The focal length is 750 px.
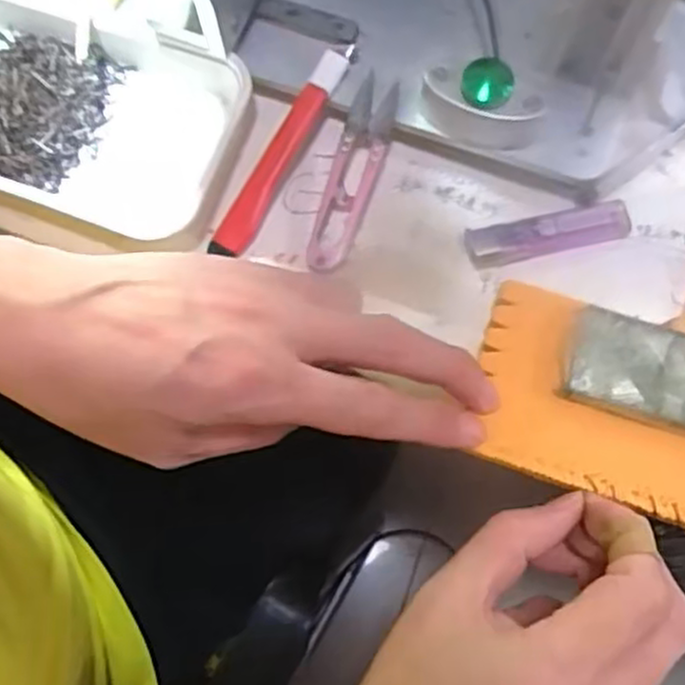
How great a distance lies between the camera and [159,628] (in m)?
0.49

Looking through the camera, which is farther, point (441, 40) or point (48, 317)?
point (441, 40)

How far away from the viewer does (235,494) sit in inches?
20.75

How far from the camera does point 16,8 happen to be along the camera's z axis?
407 mm

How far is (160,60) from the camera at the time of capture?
1.311 feet

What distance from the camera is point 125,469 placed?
51.6 centimetres

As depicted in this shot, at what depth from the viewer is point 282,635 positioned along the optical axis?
1.446 ft

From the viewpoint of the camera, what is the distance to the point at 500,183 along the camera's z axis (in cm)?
38.3

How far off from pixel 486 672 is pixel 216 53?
1.012 feet

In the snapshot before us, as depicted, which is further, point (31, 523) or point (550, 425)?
point (31, 523)

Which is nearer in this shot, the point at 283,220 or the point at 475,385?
the point at 475,385

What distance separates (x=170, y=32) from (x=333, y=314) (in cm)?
18.7

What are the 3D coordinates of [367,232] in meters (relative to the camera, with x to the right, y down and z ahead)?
(0.013, -0.056, 0.380)

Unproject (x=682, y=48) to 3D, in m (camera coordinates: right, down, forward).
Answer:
(0.170, -0.148, 0.375)

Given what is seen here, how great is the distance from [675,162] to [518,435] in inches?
6.81

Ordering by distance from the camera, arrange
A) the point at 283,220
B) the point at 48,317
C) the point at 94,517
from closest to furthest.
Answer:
the point at 48,317, the point at 283,220, the point at 94,517

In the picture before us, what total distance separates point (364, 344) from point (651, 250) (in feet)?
0.54

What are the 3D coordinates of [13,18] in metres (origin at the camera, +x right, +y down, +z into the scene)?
(-0.184, -0.181, 0.413)

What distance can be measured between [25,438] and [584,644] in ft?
1.24

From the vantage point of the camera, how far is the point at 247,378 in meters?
0.28

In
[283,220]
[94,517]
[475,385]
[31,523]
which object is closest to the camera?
[475,385]

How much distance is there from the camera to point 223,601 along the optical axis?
507 millimetres

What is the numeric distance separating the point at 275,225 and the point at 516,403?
14.9cm
